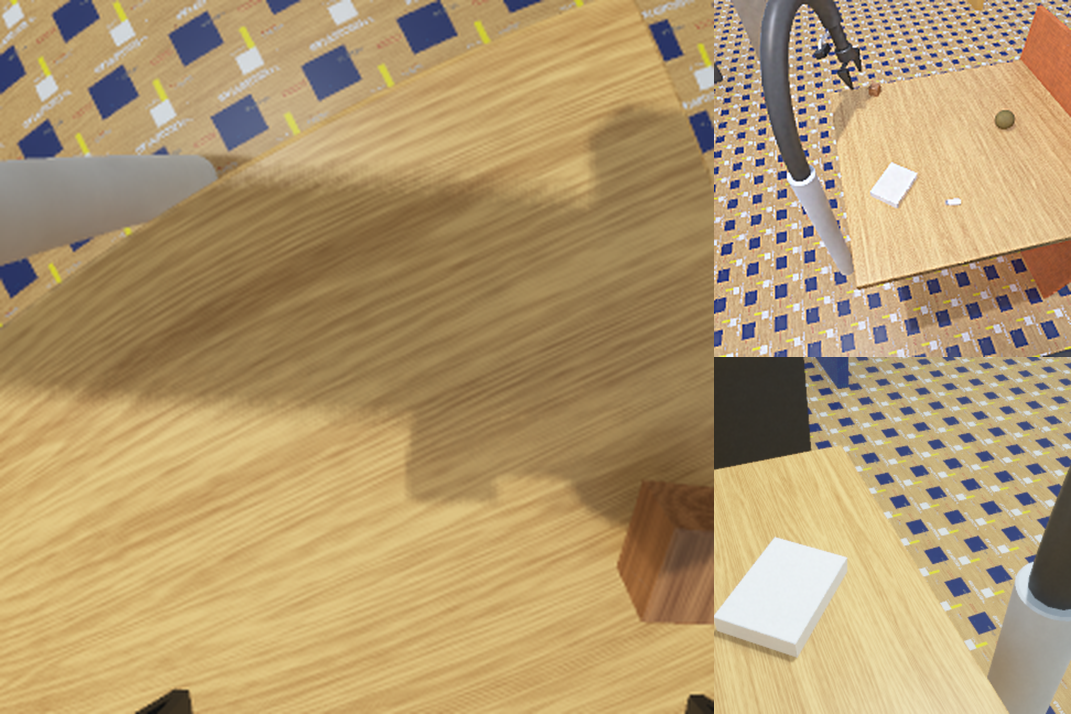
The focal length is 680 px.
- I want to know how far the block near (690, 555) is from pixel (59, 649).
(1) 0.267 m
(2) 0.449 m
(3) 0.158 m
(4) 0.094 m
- 1
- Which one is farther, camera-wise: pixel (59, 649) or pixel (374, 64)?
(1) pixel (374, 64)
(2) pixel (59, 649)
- 1
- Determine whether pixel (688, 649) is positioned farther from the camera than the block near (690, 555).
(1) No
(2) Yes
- 2
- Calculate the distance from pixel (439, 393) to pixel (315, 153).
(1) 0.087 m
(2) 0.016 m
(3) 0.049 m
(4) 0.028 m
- 1
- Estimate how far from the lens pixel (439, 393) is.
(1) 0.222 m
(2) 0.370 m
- 1
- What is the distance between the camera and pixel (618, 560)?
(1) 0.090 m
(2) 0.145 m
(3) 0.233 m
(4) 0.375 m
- 3
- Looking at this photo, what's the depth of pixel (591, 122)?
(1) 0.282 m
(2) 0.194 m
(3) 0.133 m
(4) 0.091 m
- 2
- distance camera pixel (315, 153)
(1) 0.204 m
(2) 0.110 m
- 1
